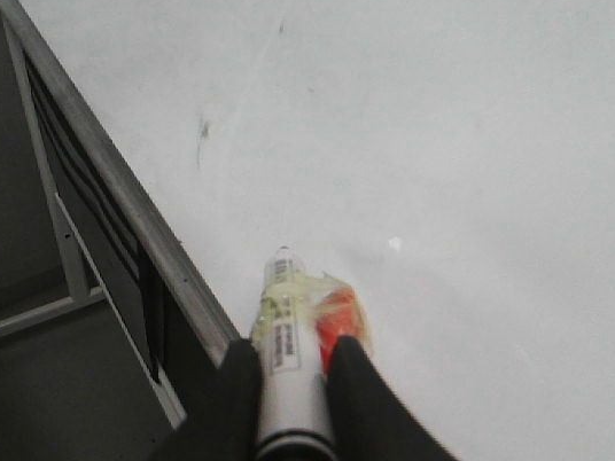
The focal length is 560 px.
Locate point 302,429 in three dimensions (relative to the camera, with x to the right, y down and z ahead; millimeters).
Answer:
(-1, 43, 122)

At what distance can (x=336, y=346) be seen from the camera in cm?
15.4

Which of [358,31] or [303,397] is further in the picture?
[358,31]

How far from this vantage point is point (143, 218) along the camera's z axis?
0.35 metres

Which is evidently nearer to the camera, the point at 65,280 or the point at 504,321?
the point at 504,321

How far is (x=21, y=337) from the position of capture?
1239mm

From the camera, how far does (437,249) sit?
24.5 centimetres

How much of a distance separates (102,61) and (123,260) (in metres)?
0.25

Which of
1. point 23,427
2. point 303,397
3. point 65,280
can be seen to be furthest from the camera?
point 65,280

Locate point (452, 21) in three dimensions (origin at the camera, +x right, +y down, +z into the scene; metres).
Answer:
(0.068, -0.099, 0.270)

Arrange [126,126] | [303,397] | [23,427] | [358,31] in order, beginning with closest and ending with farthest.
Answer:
[303,397] < [358,31] < [126,126] < [23,427]

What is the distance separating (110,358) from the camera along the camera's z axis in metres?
1.24

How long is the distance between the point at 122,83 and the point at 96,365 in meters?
0.97

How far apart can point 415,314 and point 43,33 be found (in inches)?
16.41

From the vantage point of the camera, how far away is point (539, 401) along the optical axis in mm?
210

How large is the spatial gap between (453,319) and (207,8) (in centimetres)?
26.1

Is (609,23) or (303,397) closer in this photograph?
(303,397)

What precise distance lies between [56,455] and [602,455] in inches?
43.90

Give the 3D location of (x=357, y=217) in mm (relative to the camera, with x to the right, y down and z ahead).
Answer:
(24, -6, 271)

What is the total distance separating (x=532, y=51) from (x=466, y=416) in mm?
154

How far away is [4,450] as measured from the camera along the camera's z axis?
1.07 metres

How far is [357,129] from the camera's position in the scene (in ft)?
0.93

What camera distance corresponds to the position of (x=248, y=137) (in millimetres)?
322
